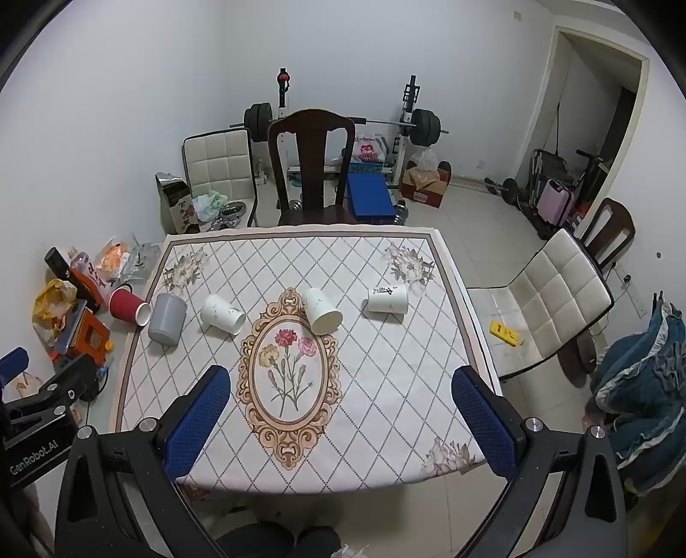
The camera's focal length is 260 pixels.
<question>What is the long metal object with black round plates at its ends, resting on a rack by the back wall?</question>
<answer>A barbell</answer>
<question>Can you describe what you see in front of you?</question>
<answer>Several cups lie or stand on a table with a patterned cloth, with chairs around it and weightlifting equipment against the back wall.</answer>
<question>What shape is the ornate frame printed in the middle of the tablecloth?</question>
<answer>Oval</answer>
<question>Depth reading at the white padded chair at pixel x=545, y=301? Reply in plain English.</question>
<answer>It's about 86.6 cm away.</answer>
<question>depth of the grey cup at pixel x=167, y=319
Reply in plain English.</question>
<answer>Estimated at 49.6 cm.</answer>
<question>Find the distance between the red cup at pixel x=127, y=306 and the camera. Reply in plain English.</question>
<answer>The depth is 50.7 cm.</answer>
